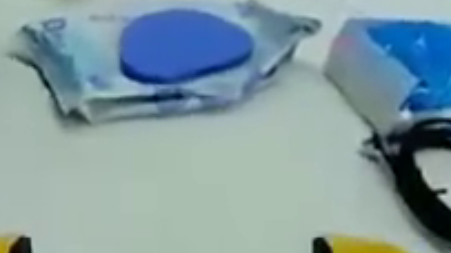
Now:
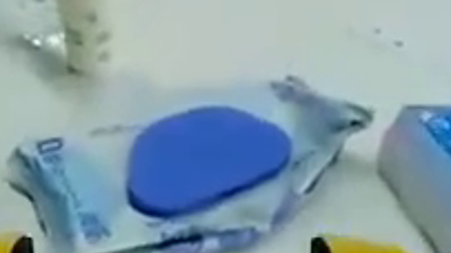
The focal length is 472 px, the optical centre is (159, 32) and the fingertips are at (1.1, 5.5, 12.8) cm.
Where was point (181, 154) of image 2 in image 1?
[164, 39]
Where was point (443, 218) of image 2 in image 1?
[380, 104]
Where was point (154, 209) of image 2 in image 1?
[143, 77]
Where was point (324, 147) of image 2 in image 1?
[281, 44]
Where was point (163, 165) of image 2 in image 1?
[150, 46]
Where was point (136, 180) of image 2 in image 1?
[127, 55]
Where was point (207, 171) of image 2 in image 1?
[186, 54]
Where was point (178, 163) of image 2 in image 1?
[162, 45]
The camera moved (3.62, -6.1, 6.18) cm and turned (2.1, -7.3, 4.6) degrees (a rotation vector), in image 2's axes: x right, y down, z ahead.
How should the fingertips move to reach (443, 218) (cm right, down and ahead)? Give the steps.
In image 1: (380, 104)
Lens distortion: too large to triangulate
Depth by eye ≈ 22.5 cm
Right of the camera ≈ 16.6 cm
Down from the camera ≈ 11.0 cm
Offset = (right, down, depth) − fingertips = (16.6, 11.0, 22.5) − (1.1, 5.5, 12.8) = (15.5, 5.5, 9.7) cm
Would closing now pinch that exact spot? no
